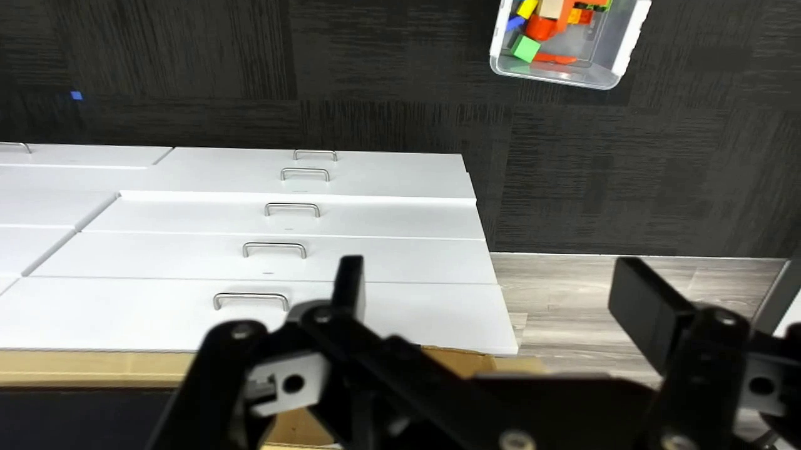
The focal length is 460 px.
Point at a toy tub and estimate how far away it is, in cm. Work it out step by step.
Position in the image: (582, 69)
Edge pixels: (490, 45), (634, 45)
Span in pixels = 634 - 490 = 144 px
True span ≈ 34.3 cm
Distance from the camera = focal length · true span / span in pixels = 460 · 34.3 / 144 = 109.6 cm
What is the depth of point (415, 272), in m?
0.781
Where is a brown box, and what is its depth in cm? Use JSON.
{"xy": [460, 359], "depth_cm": 49.7}
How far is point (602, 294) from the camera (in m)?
1.649
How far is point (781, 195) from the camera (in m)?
1.444
